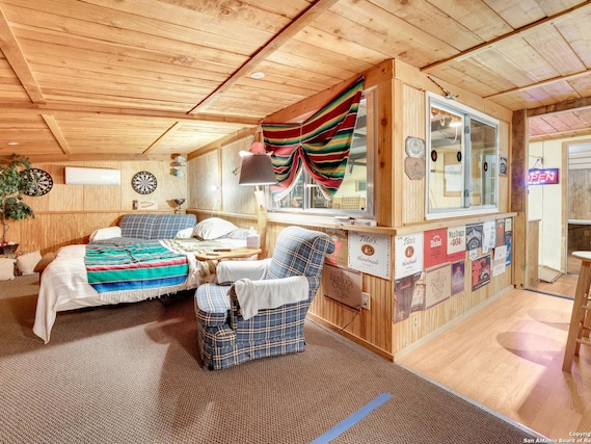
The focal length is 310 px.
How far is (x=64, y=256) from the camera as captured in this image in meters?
3.18

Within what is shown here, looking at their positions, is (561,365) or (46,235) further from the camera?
(46,235)

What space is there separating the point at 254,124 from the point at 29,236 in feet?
14.8

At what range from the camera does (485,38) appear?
2.08 m

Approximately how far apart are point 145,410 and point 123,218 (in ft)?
15.0

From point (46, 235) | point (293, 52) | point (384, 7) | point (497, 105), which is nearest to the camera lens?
point (384, 7)

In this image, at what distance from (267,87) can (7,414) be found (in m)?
2.92

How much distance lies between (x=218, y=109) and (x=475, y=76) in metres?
2.48

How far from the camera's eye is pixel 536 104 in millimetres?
3723

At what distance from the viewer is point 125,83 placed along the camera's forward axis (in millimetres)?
2433

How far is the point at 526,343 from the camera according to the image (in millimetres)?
2720

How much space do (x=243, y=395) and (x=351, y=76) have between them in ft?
8.29

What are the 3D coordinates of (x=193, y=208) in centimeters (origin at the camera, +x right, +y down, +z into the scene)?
(-206, -27, 607)

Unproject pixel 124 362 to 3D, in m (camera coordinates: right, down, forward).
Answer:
(-1.32, 1.07, 2.30)

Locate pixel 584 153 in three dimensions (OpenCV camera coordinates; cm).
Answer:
(526, -125, 591)

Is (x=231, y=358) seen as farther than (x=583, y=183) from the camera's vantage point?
No

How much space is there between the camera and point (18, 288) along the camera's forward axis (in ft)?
13.1

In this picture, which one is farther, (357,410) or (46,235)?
(46,235)

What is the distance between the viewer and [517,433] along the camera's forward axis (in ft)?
5.61

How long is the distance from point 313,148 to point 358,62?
2.83 ft

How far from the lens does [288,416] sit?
5.82 ft

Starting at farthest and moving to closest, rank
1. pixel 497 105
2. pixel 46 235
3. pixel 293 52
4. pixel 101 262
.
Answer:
1. pixel 46 235
2. pixel 497 105
3. pixel 101 262
4. pixel 293 52

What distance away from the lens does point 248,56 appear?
6.87 feet
